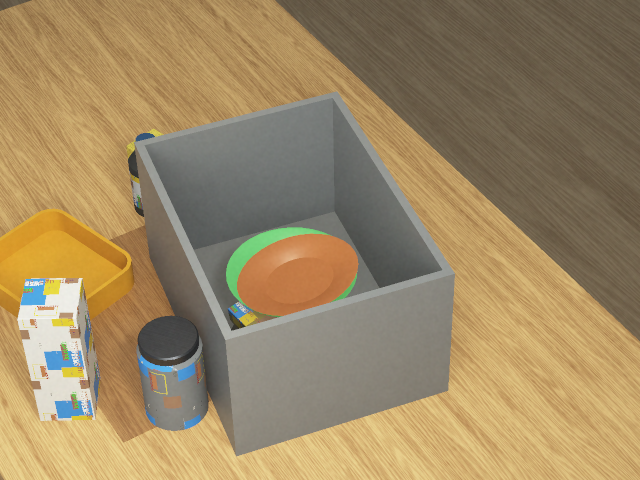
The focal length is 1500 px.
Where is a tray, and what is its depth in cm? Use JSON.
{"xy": [62, 256], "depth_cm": 220.9}
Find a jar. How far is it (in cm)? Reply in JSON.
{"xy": [172, 373], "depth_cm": 188.3}
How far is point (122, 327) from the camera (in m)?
2.106
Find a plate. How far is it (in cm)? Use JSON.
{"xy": [297, 274], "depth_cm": 203.7}
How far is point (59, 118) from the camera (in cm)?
245.4
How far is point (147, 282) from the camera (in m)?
2.170
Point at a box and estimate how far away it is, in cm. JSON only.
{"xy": [60, 348], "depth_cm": 188.7}
